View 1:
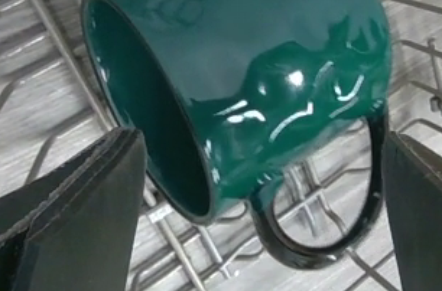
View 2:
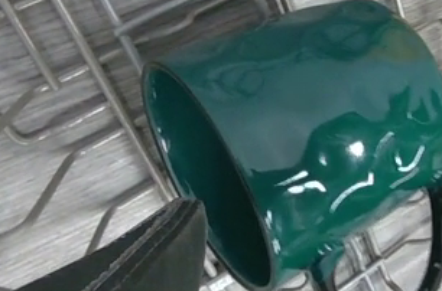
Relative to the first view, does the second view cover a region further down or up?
up
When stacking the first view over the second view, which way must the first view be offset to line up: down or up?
down
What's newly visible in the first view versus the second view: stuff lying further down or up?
down
